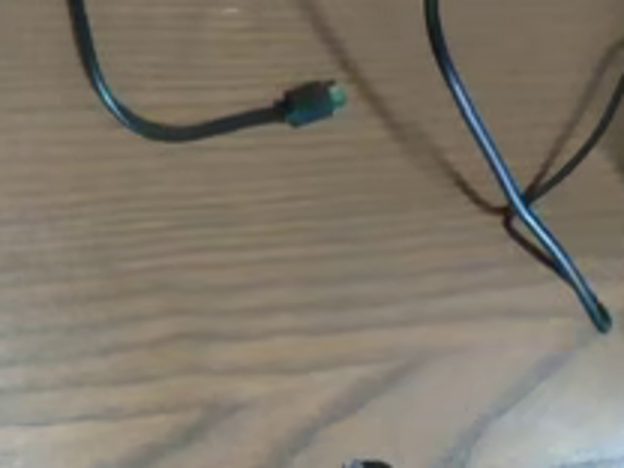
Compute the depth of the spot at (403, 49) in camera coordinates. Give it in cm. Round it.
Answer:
36 centimeters
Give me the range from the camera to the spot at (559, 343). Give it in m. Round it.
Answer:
0.42 meters
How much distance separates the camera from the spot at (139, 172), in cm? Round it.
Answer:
29 centimeters
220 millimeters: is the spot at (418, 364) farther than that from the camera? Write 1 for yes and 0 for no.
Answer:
1
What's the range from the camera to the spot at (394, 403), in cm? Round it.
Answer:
37 centimeters
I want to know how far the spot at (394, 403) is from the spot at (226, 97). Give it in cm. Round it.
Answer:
13 centimeters
